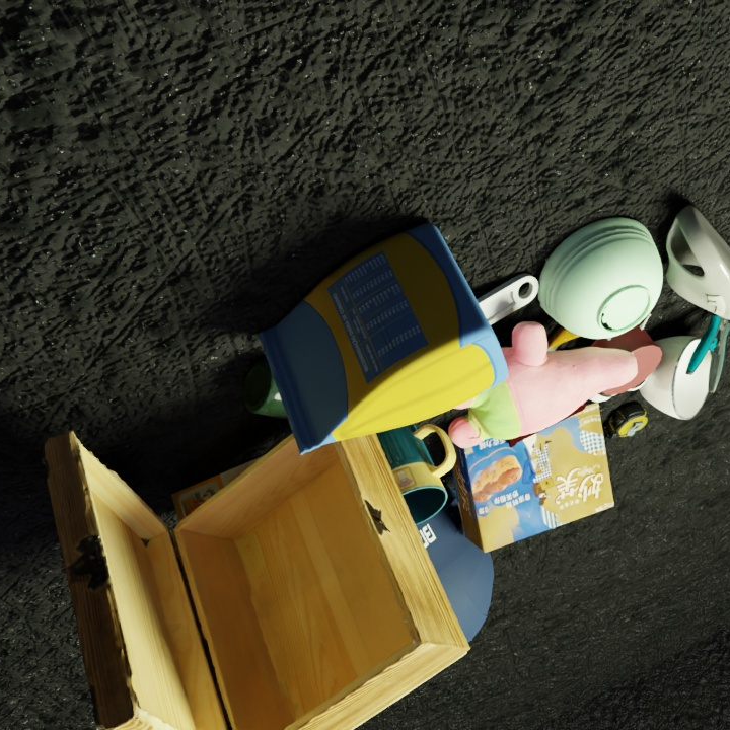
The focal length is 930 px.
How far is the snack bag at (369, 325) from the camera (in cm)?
88.5
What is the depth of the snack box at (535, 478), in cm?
125.8
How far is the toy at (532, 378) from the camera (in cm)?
107.9
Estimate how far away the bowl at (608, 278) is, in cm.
105.2
